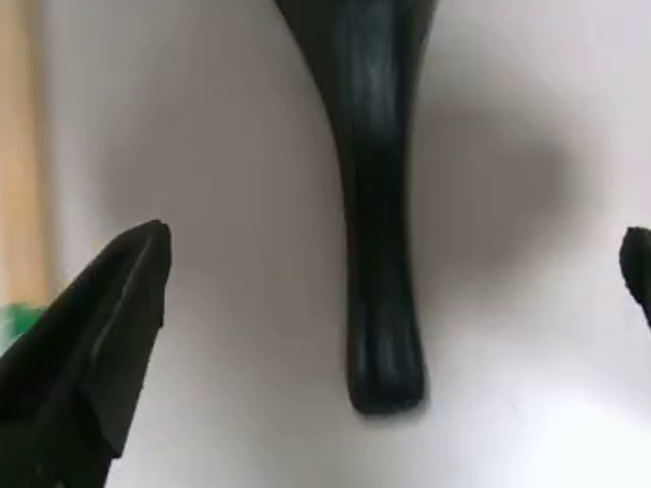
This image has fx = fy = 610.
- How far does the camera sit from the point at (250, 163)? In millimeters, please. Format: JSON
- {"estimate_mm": 172}
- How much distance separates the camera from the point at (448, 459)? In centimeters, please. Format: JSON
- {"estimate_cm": 17.5}
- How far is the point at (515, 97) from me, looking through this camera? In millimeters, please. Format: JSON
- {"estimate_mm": 168}
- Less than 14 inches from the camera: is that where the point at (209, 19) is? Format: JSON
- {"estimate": true}
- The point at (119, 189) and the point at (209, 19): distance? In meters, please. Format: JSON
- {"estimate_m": 0.053}
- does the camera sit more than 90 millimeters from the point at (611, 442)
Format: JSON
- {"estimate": true}
